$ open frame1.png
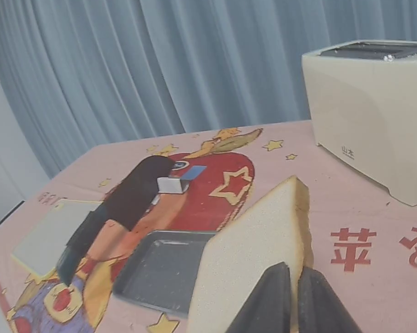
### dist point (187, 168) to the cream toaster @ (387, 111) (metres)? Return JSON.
{"estimate_m": 0.392}

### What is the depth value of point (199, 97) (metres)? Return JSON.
{"estimate_m": 1.231}

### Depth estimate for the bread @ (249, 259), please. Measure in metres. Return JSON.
{"estimate_m": 0.113}

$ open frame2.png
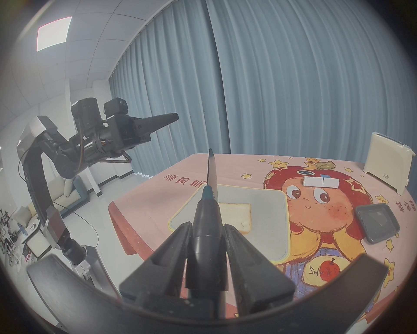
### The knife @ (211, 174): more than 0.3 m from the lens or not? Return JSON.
{"estimate": false}

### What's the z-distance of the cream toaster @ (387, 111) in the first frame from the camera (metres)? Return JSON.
{"estimate_m": 0.176}

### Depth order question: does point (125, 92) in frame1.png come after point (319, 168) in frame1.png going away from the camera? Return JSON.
{"estimate": true}

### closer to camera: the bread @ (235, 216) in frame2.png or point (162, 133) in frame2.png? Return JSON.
{"estimate": "bread @ (235, 216) in frame2.png"}

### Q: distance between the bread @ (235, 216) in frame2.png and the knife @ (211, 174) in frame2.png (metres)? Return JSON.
{"estimate_m": 0.146}

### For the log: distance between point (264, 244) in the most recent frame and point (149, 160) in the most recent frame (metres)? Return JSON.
{"estimate_m": 2.402}

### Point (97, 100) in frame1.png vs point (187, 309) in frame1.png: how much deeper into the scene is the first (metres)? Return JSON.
{"estimate_m": 1.504}

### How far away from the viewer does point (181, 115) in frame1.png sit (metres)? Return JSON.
{"estimate_m": 1.296}

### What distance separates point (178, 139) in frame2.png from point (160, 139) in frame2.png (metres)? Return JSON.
{"estimate_m": 0.415}

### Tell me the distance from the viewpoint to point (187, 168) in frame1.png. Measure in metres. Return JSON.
{"estimate_m": 0.504}

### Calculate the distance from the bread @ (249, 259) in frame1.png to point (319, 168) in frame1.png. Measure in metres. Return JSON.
{"estimate_m": 0.262}

